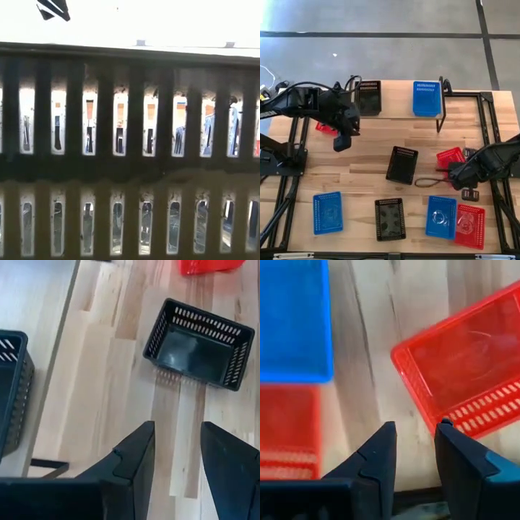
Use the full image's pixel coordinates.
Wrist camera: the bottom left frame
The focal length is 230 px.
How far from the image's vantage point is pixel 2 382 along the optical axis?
0.254 meters

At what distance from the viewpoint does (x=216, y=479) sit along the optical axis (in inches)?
3.17

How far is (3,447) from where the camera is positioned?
0.184 metres

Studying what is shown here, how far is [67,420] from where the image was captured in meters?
0.393

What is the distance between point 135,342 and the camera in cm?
42.2

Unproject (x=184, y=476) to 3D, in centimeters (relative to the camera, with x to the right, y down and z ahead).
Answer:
(8.7, 13.8, 36.2)

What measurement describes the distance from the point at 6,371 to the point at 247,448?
251mm

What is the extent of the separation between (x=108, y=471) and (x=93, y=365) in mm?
363

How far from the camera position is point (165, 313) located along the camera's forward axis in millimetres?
393

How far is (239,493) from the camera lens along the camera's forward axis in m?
0.064

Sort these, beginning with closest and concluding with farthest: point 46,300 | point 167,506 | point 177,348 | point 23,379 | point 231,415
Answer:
point 23,379 < point 46,300 < point 167,506 < point 231,415 < point 177,348

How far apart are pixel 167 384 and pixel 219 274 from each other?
255 mm

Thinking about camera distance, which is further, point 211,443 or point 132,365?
point 132,365

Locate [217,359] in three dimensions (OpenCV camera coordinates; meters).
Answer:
(0.158, -0.054, 0.405)

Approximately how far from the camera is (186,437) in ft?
1.235

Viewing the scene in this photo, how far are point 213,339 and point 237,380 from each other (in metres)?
0.107

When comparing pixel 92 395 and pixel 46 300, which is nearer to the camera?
pixel 46 300
